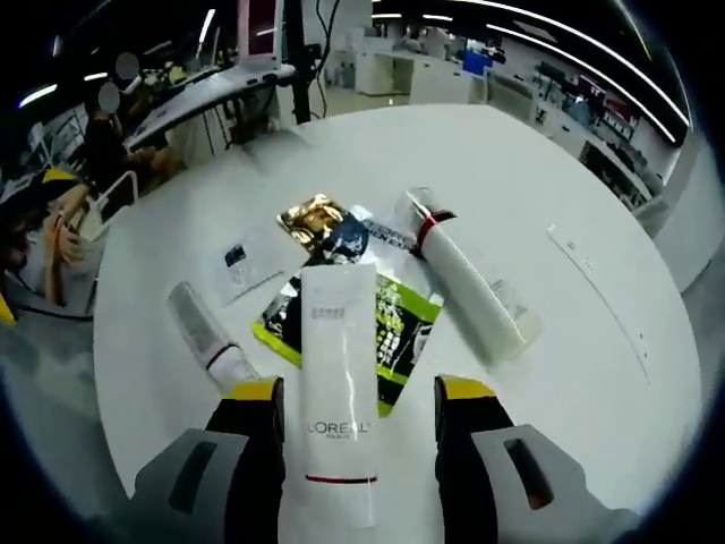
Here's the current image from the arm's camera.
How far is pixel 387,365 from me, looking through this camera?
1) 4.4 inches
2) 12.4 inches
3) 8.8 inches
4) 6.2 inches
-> 4) 6.2 inches
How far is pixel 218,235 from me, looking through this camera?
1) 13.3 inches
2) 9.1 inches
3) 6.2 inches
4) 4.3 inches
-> 2) 9.1 inches
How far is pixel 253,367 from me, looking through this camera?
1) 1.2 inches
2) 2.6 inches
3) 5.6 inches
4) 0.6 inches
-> 3) 5.6 inches
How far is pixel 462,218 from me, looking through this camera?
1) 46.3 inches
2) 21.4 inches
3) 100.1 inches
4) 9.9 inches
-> 4) 9.9 inches
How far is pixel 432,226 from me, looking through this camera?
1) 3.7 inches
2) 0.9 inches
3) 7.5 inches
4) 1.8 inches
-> 3) 7.5 inches
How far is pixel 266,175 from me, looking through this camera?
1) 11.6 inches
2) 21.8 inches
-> 1) 11.6 inches
